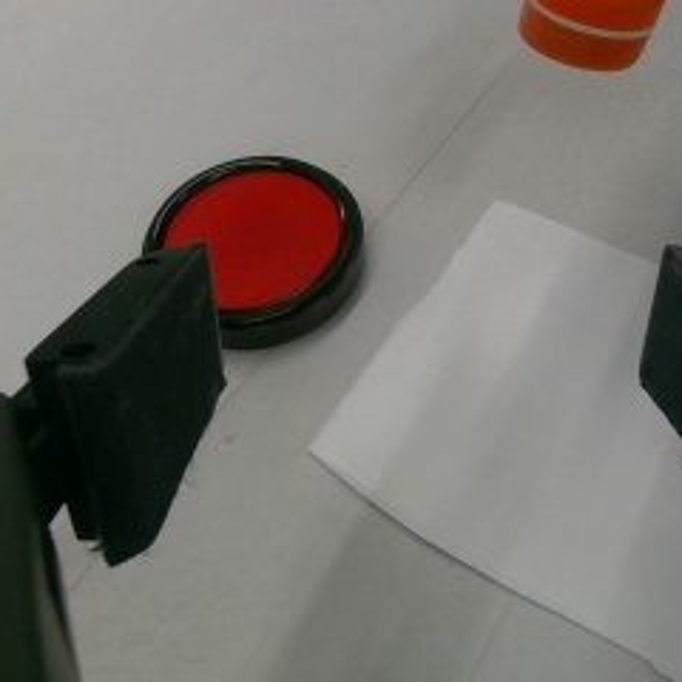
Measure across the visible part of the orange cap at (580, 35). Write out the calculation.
Physical size ≈ 2.3 cm
Edges: (524, 35), (649, 35)
Apparent size = 649 − 524 = 125 px
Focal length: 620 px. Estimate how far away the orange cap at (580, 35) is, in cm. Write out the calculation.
Depth = focal length × physical size / apparent size = 620 × 2.3 / 125 = 11.4 cm
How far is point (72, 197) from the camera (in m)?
0.221
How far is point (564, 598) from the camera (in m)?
0.144
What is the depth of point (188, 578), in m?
0.151
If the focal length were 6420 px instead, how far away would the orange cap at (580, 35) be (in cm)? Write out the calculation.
Depth = focal length × physical size / apparent size = 6420 × 2.3 / 125 = 118.1 cm
